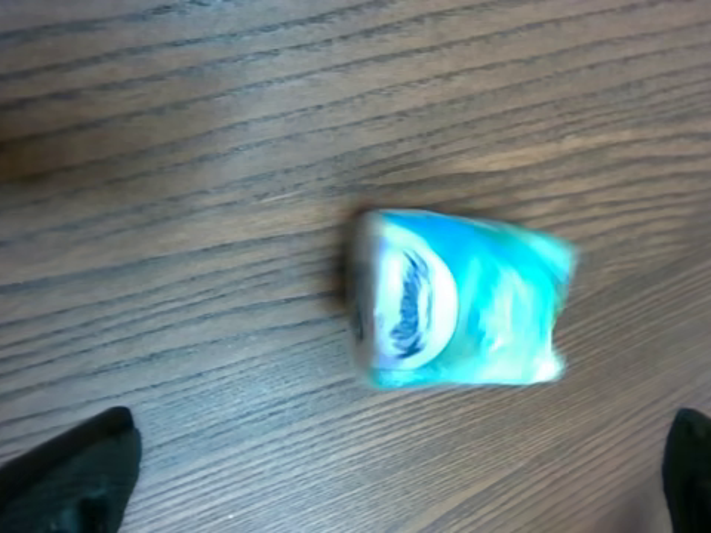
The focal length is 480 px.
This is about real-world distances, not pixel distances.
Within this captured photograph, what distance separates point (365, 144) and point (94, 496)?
11.4 centimetres

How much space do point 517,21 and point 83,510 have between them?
0.174 metres

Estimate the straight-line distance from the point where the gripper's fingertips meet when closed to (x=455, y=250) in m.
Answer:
0.071

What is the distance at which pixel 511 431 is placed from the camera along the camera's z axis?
0.758 ft

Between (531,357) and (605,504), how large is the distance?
0.191 meters

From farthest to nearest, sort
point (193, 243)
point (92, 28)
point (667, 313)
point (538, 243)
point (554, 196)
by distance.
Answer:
point (667, 313) > point (554, 196) > point (538, 243) > point (193, 243) > point (92, 28)

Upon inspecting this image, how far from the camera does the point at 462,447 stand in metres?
0.221

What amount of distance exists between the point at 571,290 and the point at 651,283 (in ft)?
0.179

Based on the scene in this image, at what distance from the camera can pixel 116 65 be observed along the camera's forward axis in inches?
4.79

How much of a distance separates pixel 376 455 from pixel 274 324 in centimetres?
8.0

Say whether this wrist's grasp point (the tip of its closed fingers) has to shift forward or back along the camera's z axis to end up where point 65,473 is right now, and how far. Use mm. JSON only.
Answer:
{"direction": "back", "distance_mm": 23}

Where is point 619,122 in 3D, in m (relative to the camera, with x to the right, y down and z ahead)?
(0.107, -0.058, 0.188)

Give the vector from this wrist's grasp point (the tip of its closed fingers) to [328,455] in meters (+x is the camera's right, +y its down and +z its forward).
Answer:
(-0.015, 0.041, 0.097)

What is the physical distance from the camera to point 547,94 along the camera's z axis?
0.560 ft

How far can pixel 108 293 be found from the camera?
140 mm

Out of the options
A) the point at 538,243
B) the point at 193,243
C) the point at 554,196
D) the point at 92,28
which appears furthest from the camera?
the point at 554,196

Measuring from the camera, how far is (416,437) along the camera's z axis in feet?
0.681

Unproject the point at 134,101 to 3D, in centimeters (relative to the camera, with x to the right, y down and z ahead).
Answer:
(-5.6, -4.2, 12.6)

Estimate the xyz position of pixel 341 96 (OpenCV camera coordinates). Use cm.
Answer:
(-0.4, -5.1, 14.5)

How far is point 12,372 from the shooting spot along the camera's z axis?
13.8cm

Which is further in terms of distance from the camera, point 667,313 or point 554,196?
point 667,313

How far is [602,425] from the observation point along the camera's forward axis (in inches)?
10.23

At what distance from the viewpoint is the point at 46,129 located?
0.397 feet

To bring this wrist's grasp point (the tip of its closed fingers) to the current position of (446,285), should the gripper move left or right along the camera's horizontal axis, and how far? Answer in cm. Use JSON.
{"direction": "right", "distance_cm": 2.4}

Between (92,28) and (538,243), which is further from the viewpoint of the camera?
(538,243)

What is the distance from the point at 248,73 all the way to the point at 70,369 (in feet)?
0.325

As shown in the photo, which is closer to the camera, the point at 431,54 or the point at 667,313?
the point at 431,54
